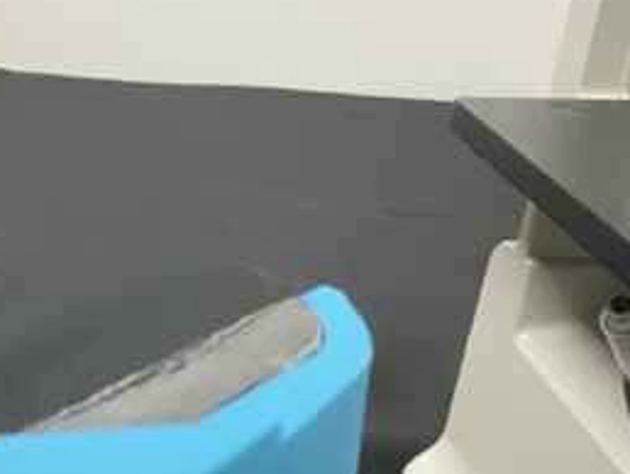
Question: Point (96, 331) or point (582, 331): which one is nearer the camera? Answer in JSON.
Answer: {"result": "point (582, 331)"}

Question: Point (435, 230) or point (6, 52): which one is nearer the camera? Answer in JSON.
Answer: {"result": "point (435, 230)"}

Question: Point (606, 345) or point (474, 267): which one is nearer the camera? Answer in JSON.
Answer: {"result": "point (606, 345)"}

Question: Estimate the camera's range to point (245, 81). (in inches) Answer in JSON.
Answer: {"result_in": 39}

Question: How far apart, point to point, are point (582, 331) and point (96, 331)? (in inches) Answer in JSON.
Answer: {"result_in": 10}

Question: Between point (6, 52) and point (474, 267), how far is it? (in inches) Answer in JSON.
Answer: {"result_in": 20}

